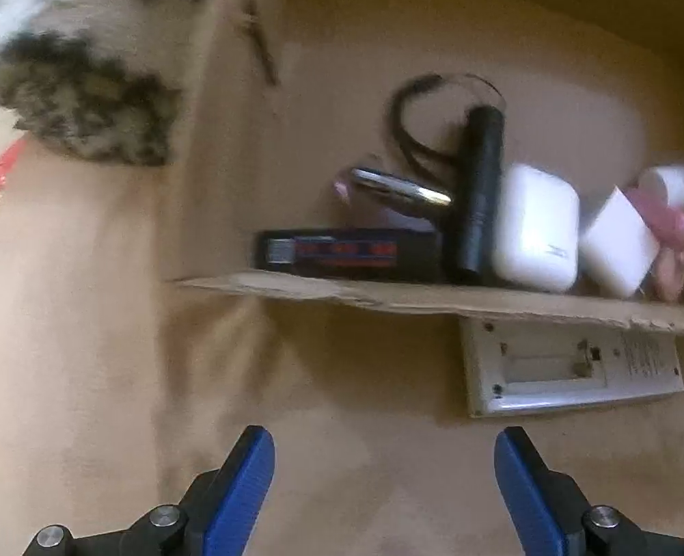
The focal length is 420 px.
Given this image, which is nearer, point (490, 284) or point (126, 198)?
point (490, 284)

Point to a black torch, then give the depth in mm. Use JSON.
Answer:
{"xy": [482, 191], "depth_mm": 165}

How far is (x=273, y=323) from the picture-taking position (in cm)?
17.4

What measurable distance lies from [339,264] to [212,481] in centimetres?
9.9

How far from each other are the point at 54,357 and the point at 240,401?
98 millimetres

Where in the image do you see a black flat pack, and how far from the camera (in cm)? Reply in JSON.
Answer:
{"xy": [348, 254], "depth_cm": 16.3}

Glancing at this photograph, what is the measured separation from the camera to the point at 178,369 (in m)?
0.16

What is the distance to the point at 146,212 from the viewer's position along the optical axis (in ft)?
0.63

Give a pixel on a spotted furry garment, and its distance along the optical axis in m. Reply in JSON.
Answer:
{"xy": [89, 109], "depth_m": 0.190}

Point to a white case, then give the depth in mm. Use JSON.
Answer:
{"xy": [536, 229], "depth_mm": 161}

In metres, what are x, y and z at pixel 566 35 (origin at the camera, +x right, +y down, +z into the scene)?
(0.126, -0.148, 0.193)

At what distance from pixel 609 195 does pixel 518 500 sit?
15.7 cm

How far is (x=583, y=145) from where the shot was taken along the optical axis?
0.633 feet

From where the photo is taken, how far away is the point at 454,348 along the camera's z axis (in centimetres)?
17.3

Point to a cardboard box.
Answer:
(526, 304)

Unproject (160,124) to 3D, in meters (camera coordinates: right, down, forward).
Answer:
(-0.097, -0.083, 0.200)

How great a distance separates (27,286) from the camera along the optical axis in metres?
0.18

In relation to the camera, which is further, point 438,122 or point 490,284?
point 438,122

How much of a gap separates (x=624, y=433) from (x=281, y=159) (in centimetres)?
21.1

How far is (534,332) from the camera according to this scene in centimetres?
15.7

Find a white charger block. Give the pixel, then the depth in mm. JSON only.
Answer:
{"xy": [618, 249], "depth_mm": 168}

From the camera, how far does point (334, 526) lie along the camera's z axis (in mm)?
144
